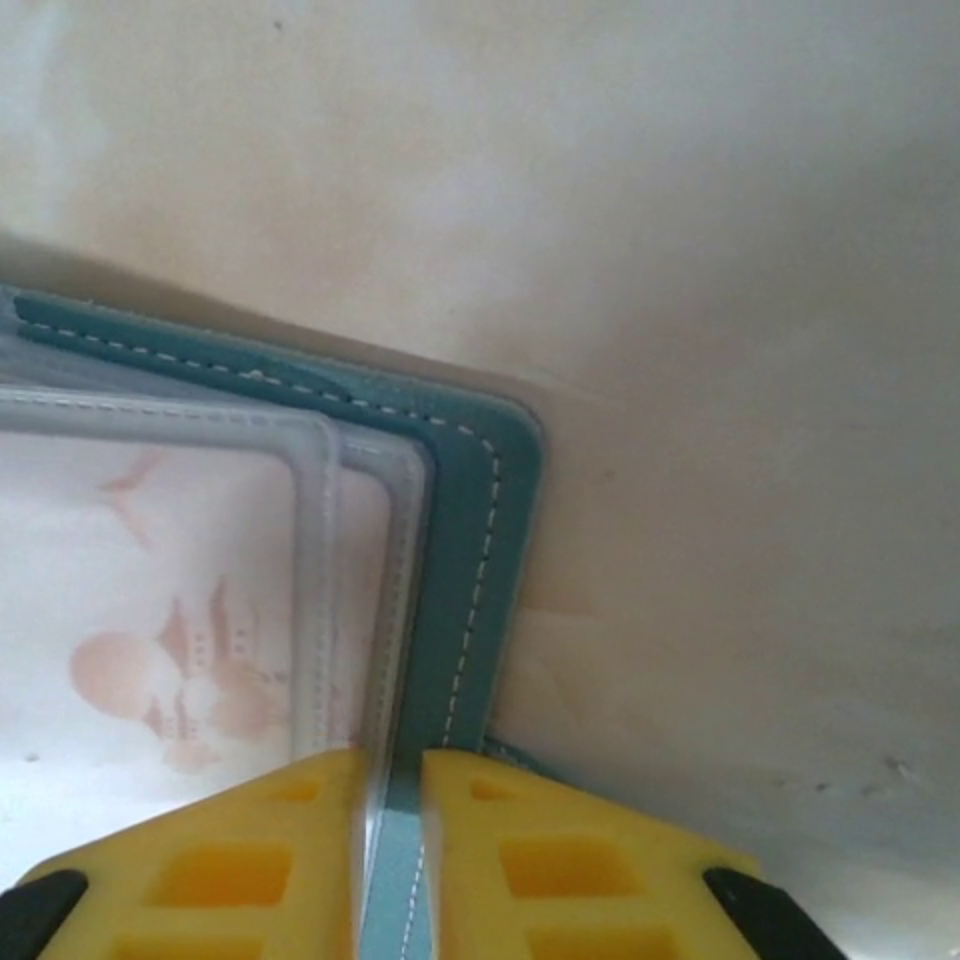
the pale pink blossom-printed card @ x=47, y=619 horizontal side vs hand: left
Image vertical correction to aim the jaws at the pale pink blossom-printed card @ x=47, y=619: up
